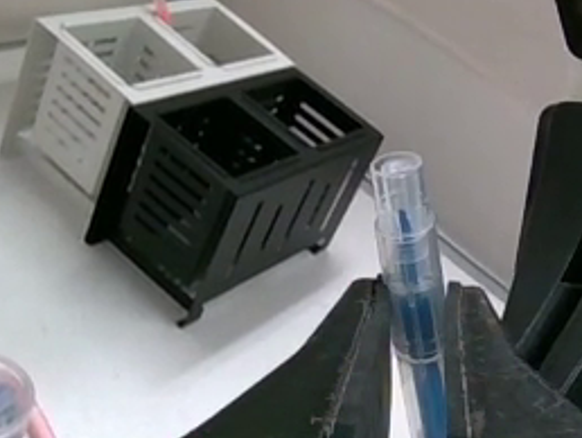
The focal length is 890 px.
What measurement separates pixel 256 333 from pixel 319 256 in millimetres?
127

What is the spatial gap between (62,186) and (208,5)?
202 mm

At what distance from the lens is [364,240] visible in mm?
846

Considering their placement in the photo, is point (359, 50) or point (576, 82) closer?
point (576, 82)

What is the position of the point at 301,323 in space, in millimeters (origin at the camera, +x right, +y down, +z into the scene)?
(10, 85, 725)

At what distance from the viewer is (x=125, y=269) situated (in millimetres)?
704

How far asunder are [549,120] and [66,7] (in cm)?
78.2

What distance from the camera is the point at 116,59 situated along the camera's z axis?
29.25 inches

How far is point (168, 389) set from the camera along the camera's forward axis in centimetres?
62.8

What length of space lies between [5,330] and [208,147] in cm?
19.6

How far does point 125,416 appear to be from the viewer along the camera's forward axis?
1.968 ft

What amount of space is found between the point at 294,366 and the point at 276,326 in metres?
0.61

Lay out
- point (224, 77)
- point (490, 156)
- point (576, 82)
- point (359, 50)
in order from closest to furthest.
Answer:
point (576, 82), point (224, 77), point (490, 156), point (359, 50)

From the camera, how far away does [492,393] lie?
92mm

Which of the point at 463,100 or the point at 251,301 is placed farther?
the point at 463,100

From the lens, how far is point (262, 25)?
1.05 metres

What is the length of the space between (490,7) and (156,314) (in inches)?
17.65

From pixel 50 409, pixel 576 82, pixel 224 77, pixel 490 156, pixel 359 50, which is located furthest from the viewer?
pixel 359 50

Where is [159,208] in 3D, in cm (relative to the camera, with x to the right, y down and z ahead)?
(-9.2, -0.7, 66.1)

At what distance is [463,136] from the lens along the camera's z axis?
0.92 meters

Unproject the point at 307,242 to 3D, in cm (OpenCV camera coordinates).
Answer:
(1.7, 2.1, 77.8)

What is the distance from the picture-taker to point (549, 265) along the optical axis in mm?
208

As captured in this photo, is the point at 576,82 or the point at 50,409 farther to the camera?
the point at 50,409
